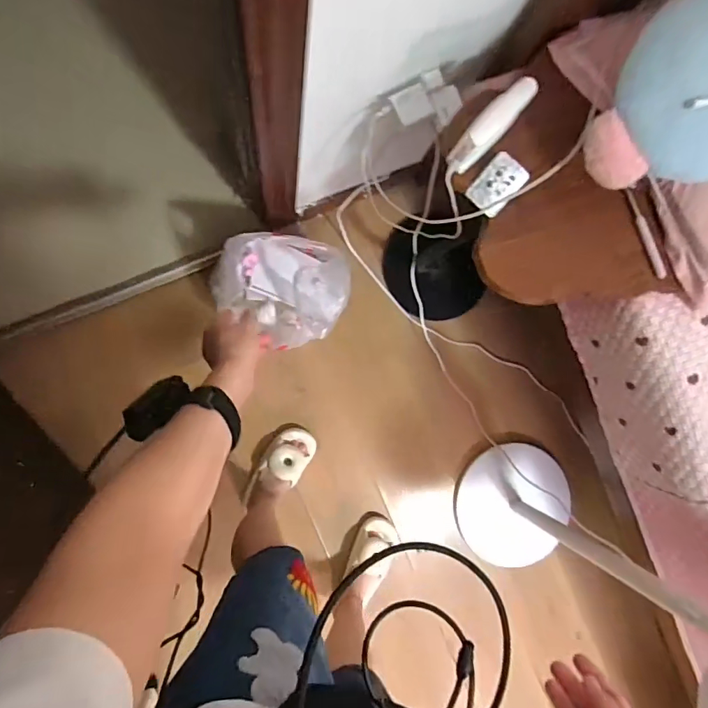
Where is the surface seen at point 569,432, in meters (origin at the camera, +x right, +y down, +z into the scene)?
(0.611, 0.223, 1.326)

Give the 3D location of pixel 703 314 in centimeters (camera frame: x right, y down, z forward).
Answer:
(55.7, -6.3, 74.5)

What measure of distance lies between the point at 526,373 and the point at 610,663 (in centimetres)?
91.4

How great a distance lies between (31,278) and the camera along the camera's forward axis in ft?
3.73

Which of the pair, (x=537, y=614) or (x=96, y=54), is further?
(x=537, y=614)

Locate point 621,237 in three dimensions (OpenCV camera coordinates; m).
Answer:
(0.407, -0.177, 0.711)

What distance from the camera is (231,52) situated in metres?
1.11

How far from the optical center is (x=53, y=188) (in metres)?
1.11

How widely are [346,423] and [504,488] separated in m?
0.48

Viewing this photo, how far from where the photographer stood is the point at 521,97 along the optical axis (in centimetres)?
63.9

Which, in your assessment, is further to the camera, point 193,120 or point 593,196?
point 193,120

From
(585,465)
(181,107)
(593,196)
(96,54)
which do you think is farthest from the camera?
(585,465)

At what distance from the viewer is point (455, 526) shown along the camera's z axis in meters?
1.29

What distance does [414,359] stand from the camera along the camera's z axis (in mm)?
1298

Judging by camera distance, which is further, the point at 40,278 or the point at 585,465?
the point at 585,465

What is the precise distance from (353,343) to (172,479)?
98.5 centimetres

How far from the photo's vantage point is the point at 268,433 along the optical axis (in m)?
1.21

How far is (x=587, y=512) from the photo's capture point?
128.7cm

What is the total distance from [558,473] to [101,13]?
1592 mm

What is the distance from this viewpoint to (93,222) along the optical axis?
3.877ft

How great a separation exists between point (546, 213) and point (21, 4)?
1.08 m

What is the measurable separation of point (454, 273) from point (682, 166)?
68.7 cm

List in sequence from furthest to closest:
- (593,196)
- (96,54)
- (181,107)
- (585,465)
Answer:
(585,465) > (181,107) > (96,54) > (593,196)
